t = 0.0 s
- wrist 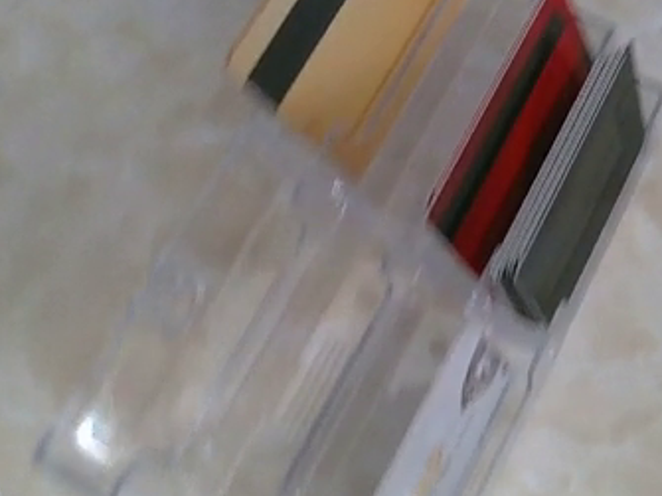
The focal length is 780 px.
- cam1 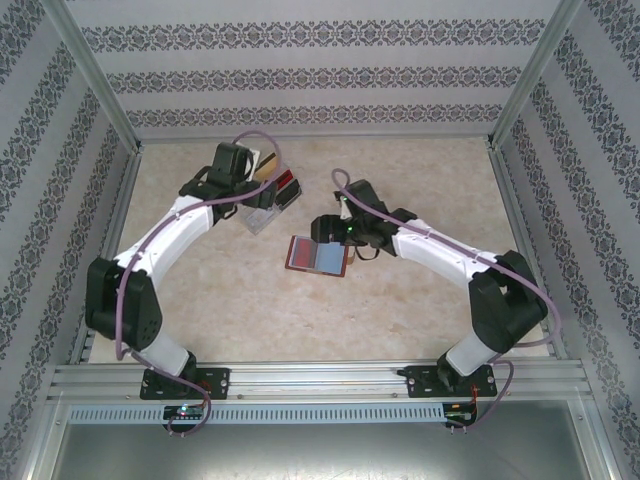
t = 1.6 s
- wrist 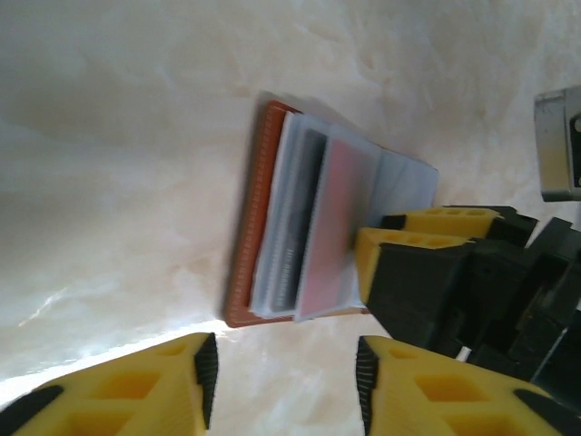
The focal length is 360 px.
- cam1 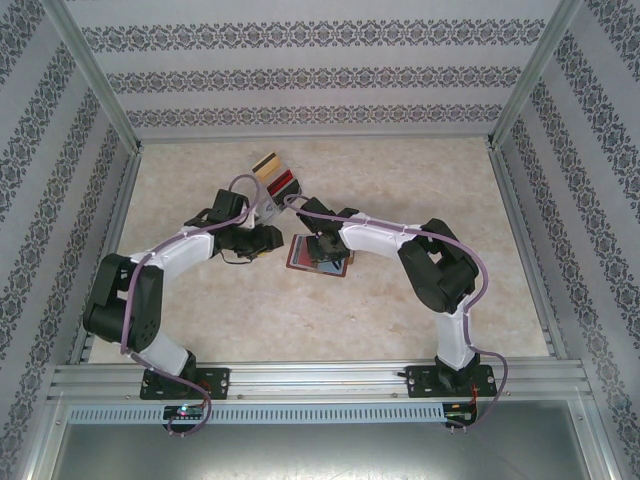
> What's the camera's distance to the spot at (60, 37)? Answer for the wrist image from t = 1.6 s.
4.3 inches
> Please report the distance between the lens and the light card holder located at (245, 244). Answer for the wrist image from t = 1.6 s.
6.2 inches
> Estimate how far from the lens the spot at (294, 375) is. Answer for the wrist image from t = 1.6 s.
7.9 inches
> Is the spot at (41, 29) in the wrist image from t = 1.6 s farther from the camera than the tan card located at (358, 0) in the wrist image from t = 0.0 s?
No
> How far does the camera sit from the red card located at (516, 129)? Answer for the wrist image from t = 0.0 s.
9.5 inches
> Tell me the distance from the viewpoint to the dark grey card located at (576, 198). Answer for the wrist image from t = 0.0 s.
9.9 inches
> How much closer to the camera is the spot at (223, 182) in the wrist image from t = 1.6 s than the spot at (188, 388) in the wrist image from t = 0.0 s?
5.3 inches
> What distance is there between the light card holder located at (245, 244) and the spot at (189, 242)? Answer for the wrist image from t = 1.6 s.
1.0 inches
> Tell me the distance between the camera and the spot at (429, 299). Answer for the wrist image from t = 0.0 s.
11.3 inches
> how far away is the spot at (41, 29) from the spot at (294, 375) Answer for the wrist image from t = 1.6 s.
7.5 inches
